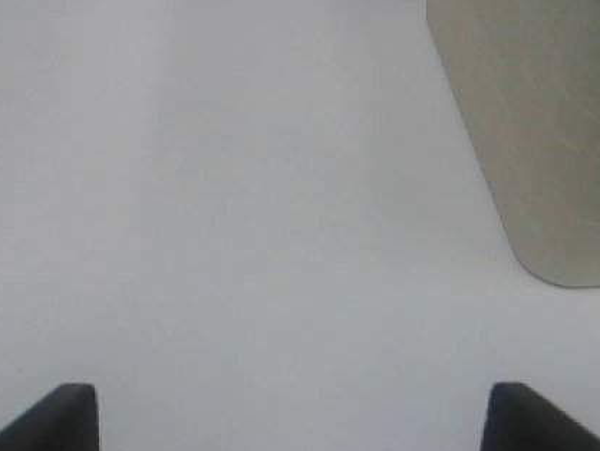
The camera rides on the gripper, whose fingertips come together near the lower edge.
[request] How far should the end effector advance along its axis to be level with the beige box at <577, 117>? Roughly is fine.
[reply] 24 cm more.
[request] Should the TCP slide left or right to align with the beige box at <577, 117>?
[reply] Right, no doubt.
